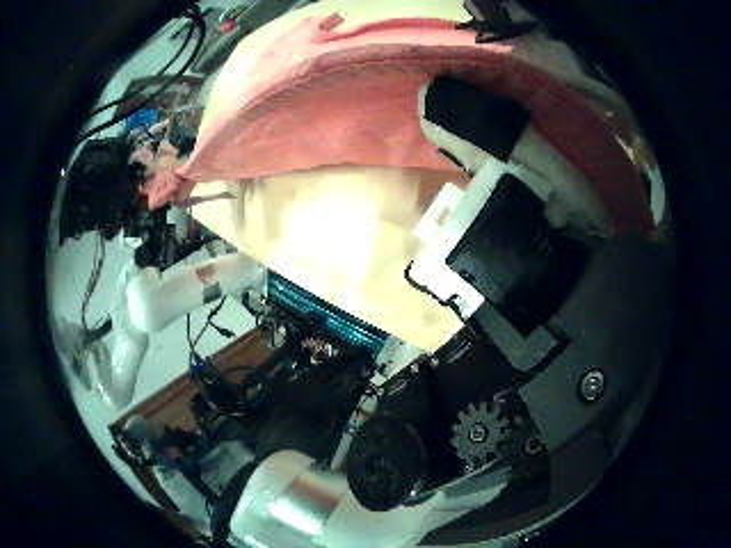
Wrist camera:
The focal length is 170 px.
the spot at pixel (318,272) distance from lens: 276 millimeters
depth of the spot at pixel (446,311): 210 millimeters
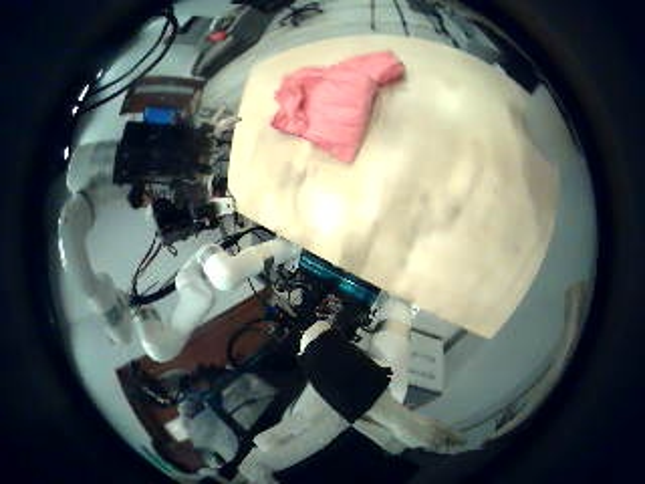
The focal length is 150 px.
the spot at pixel (343,101) distance from lens: 265 millimeters
depth of the spot at pixel (230,307): 1447 millimeters
